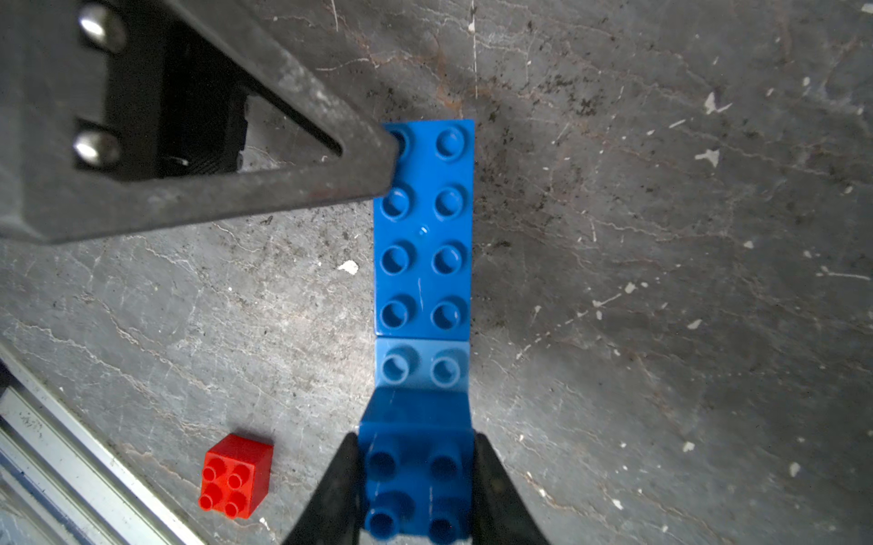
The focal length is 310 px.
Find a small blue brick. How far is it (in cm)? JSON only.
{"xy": [423, 218], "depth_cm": 9.5}
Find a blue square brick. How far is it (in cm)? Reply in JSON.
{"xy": [416, 430], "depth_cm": 8.3}
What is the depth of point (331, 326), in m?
0.185
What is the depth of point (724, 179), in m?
0.157
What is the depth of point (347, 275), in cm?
18.2
